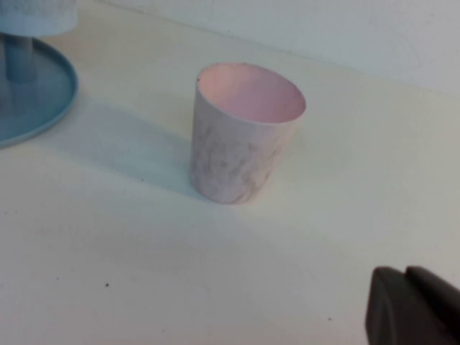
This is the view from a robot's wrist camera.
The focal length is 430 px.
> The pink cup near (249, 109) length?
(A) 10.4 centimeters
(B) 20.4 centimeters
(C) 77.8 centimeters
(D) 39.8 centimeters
(A)
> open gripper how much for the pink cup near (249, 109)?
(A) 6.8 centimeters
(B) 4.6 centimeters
(A)
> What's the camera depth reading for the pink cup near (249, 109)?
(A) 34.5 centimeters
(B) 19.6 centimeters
(A)
